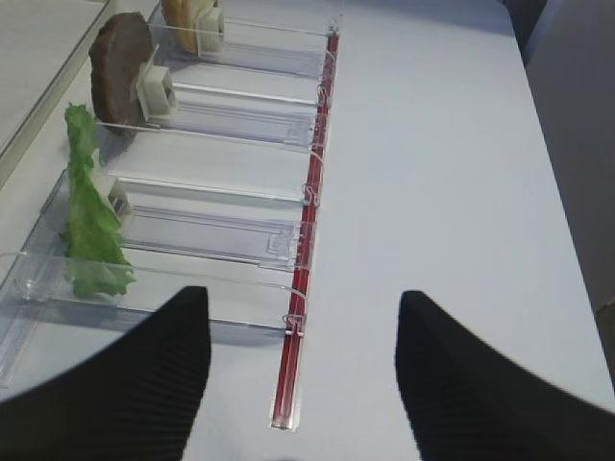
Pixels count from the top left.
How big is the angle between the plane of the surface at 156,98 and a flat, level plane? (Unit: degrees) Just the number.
85
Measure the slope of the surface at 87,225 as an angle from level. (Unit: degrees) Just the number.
71
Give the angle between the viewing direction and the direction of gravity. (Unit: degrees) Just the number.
35
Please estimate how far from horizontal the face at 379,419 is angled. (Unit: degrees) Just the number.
0
